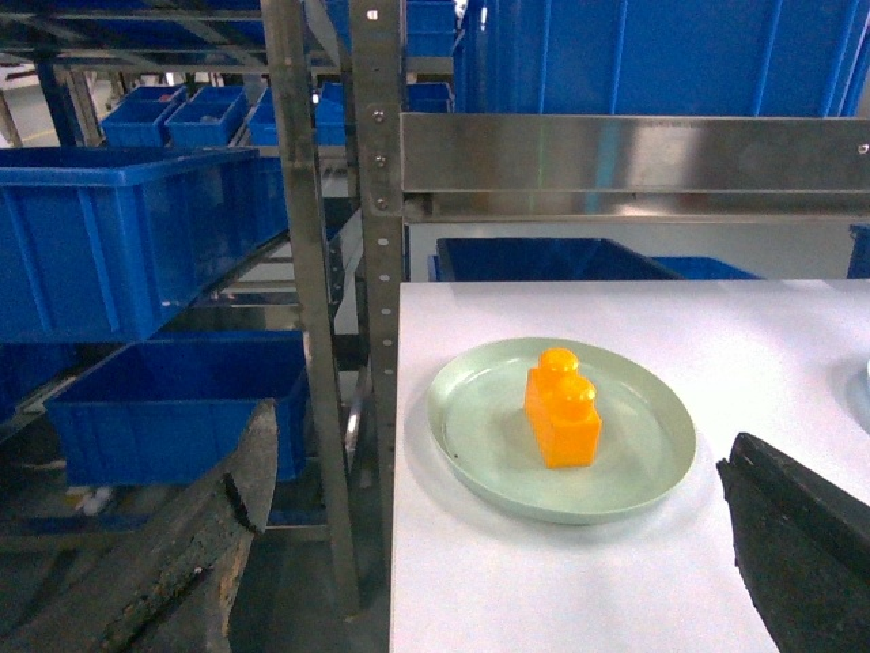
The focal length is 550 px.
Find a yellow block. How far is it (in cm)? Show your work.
Location: (564, 410)
Edges: (549, 348), (573, 466)
Span in the image = √((573 - 549)² + (466 - 348)²) = 120 px
Real span ≈ 7.6 cm
Depth = focal length × real span / span in the image = 550 × 7.6 / 120 = 34.8 cm
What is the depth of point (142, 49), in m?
1.019
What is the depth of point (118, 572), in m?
0.069
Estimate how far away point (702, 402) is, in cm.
42.0
